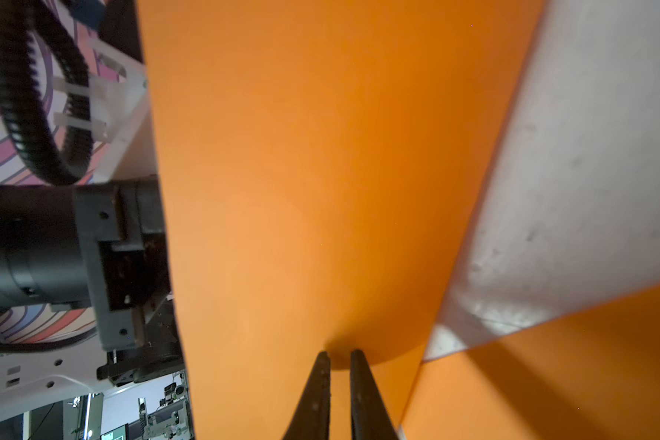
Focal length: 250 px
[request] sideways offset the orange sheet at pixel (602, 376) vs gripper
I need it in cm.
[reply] right by 7.0 centimeters
